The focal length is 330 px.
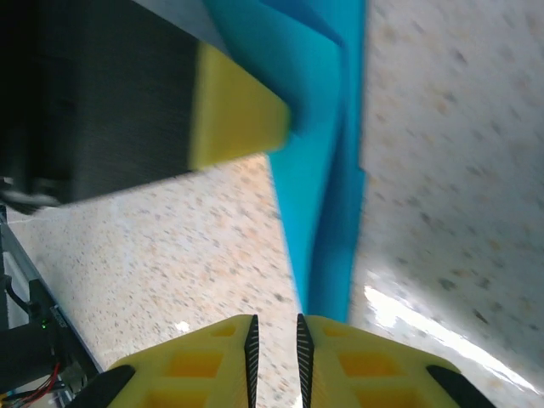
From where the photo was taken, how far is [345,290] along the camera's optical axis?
12.2 cm

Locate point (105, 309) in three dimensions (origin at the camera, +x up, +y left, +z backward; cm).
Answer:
(-9.1, 14.8, -29.2)

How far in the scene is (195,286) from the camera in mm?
192

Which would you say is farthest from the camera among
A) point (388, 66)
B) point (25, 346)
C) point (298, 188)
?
point (25, 346)

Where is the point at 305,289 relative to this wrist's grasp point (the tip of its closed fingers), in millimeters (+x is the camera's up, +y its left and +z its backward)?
(2, -12, -41)

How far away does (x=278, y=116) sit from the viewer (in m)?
0.113

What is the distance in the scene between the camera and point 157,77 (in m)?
0.088

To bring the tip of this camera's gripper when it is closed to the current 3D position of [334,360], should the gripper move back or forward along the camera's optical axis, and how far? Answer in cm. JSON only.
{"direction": "back", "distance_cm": 2.8}

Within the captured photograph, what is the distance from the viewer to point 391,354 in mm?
67

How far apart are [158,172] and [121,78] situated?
0.026 m

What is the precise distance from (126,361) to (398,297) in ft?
0.277

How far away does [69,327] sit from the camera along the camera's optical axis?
372 mm

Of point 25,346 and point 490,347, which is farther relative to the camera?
point 25,346

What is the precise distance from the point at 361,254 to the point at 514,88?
0.066 m

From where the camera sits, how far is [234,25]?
0.140m

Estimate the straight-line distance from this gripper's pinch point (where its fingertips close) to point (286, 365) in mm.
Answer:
68

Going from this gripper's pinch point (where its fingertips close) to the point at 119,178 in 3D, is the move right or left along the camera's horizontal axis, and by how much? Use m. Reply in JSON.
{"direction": "left", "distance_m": 0.044}

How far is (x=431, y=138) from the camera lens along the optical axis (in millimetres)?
98

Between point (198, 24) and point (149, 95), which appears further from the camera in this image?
point (198, 24)

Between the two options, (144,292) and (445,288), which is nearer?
(445,288)

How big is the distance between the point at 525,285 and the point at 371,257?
0.143 ft

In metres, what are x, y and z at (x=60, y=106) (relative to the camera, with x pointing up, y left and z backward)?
(0.029, 0.060, -0.093)

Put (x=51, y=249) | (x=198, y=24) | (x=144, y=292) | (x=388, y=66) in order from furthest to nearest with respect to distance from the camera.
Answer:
(x=51, y=249) > (x=144, y=292) > (x=198, y=24) > (x=388, y=66)

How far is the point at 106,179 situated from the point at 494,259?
110mm

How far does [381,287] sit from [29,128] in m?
0.120

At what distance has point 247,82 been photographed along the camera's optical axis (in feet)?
0.325

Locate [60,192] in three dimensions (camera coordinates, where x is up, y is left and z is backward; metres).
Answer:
(0.004, 0.063, -0.097)
